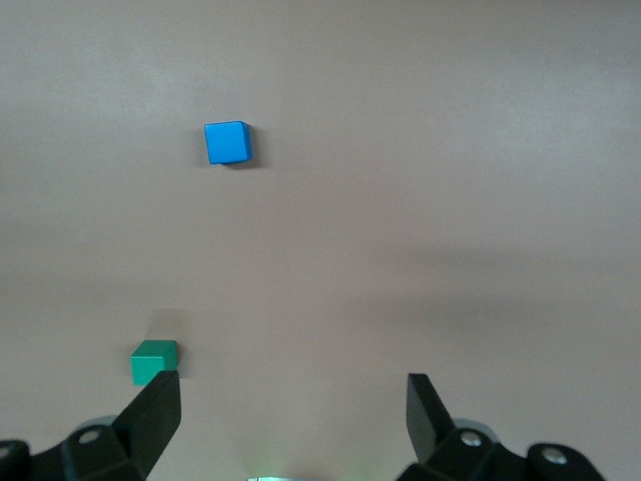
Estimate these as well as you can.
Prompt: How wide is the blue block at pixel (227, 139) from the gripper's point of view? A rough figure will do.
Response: 0.05 metres

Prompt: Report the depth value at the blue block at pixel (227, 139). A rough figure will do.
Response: 0.48 metres

